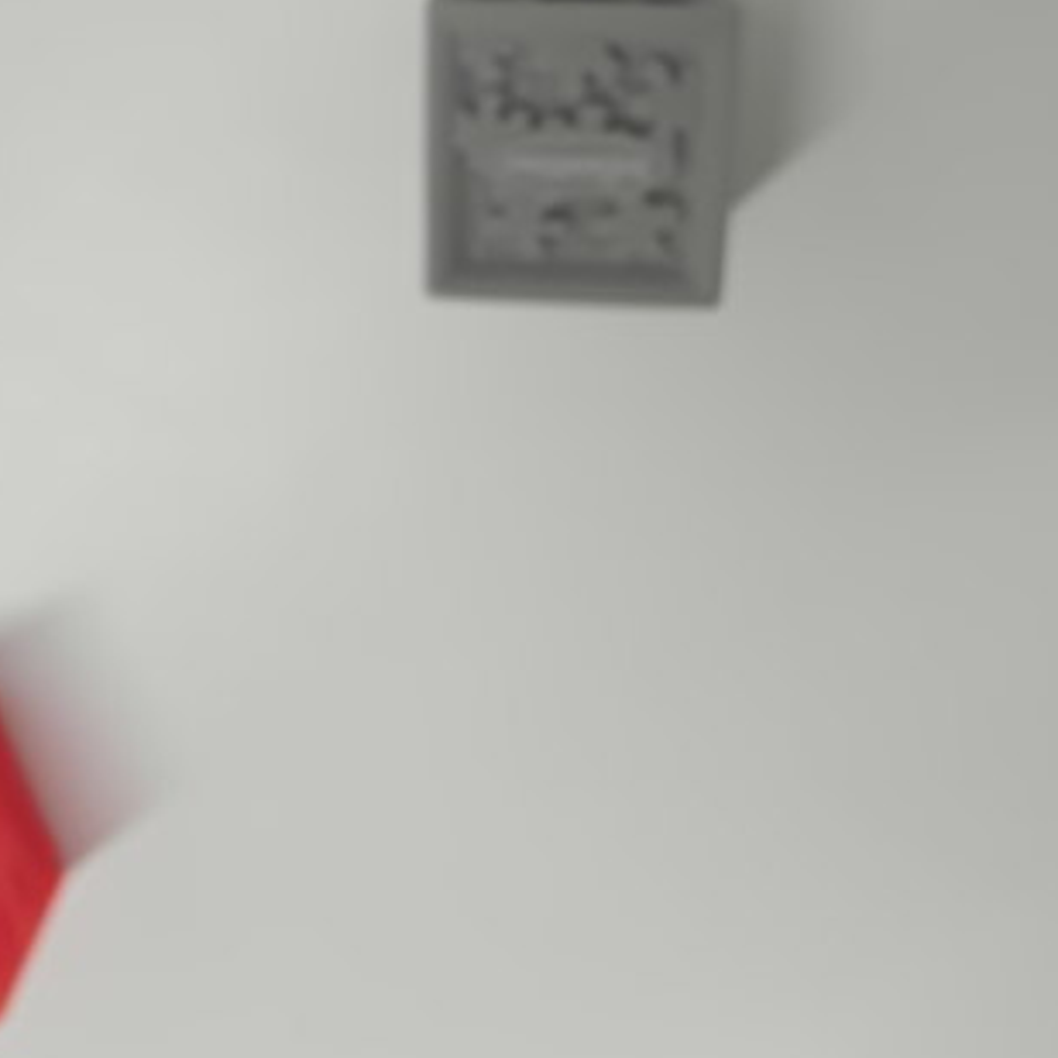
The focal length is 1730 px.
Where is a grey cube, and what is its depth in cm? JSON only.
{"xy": [575, 91], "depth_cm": 30.7}
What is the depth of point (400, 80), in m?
0.35
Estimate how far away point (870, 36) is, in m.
0.35
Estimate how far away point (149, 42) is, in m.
0.35
